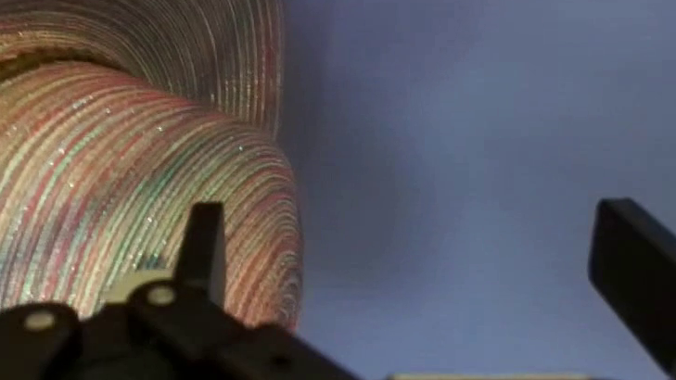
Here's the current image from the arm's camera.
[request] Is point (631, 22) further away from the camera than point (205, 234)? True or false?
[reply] True.
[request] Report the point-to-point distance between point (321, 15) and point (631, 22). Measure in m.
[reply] Approx. 0.20 m.
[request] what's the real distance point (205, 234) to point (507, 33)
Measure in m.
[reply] Approx. 0.34 m.
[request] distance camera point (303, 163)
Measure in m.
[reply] Approx. 0.54 m.
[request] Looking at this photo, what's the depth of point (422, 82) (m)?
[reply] Approx. 0.47 m.
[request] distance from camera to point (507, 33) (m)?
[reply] Approx. 0.44 m.
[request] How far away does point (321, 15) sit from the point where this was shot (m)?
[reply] Approx. 0.47 m.
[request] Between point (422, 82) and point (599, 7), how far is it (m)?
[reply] Approx. 0.12 m.
